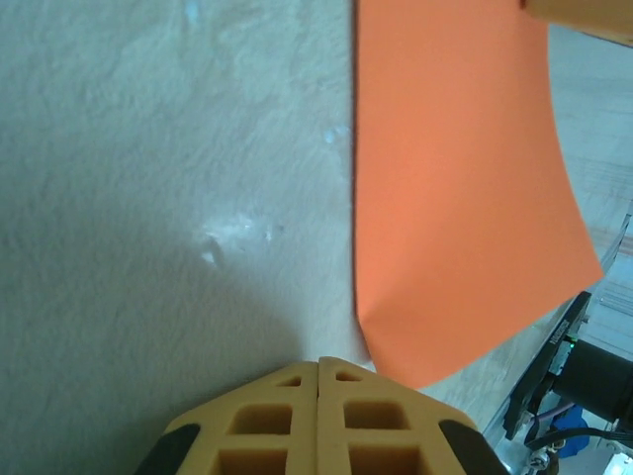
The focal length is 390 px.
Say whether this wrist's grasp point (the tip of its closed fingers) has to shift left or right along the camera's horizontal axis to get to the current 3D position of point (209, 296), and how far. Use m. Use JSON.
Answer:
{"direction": "left", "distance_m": 0.019}

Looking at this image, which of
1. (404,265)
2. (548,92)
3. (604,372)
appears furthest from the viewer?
(604,372)

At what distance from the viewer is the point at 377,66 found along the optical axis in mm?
79

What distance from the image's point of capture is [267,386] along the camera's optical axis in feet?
0.251

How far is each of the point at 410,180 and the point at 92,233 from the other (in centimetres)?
7.5

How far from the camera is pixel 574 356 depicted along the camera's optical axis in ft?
1.240

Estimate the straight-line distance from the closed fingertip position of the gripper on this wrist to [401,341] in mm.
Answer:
32

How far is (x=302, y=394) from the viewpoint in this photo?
0.073 m

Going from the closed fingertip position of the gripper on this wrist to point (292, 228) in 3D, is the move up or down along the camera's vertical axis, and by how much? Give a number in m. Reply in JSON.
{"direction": "up", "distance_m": 0.036}

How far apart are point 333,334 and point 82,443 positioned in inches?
2.33

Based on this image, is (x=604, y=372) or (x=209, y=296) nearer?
(x=209, y=296)

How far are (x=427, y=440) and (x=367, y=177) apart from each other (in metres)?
0.054

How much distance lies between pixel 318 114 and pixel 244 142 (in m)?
0.017

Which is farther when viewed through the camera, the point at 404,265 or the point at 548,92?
the point at 548,92

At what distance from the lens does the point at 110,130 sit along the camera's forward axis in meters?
0.049

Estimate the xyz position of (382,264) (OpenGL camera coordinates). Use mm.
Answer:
(19, -8, -104)

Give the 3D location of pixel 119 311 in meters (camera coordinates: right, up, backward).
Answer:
(-0.029, -0.011, -0.057)

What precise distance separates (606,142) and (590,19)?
0.214 metres

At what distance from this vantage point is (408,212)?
0.104m

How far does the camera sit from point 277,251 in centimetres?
7.7

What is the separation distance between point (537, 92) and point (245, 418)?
0.463ft

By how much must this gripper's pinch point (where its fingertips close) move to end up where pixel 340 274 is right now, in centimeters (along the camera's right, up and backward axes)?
(0.6, 2.5, -0.1)

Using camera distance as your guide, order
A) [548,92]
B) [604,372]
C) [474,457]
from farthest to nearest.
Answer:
[604,372] > [548,92] > [474,457]

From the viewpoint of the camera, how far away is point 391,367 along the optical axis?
0.112 meters

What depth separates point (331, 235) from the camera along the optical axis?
0.087 meters

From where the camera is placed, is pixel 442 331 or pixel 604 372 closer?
pixel 442 331

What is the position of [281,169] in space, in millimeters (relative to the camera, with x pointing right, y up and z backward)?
(-6, 12, -71)
